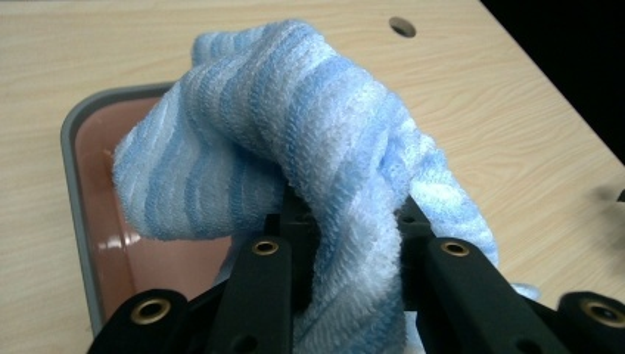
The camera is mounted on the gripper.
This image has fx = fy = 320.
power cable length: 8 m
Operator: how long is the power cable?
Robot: The power cable is 8 m long.
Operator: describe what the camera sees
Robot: A black gripper is holding a striped blue cloth over a light wood-look table, with a pinkish grey-rimmed tray behind it.
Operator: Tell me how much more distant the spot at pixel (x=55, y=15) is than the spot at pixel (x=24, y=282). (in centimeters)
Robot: The difference in camera distance, the spot at pixel (x=55, y=15) minus the spot at pixel (x=24, y=282), is 10.9 centimetres.
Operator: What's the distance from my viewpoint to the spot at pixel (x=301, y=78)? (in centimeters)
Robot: In camera coordinates, the spot at pixel (x=301, y=78) has a depth of 8.9 centimetres.
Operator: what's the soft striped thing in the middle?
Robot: It's a blue and white striped towel or cloth.
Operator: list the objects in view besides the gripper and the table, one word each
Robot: towel, tray
